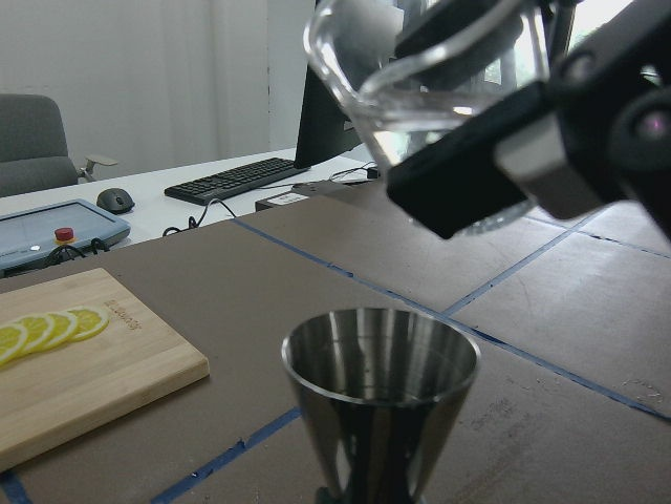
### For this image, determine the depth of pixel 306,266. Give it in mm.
642

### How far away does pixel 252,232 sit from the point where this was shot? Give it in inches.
29.1

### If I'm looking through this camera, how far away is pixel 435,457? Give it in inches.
4.6

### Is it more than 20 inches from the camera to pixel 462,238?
Yes

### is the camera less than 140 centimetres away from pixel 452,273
Yes

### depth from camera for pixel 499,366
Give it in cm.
46.1

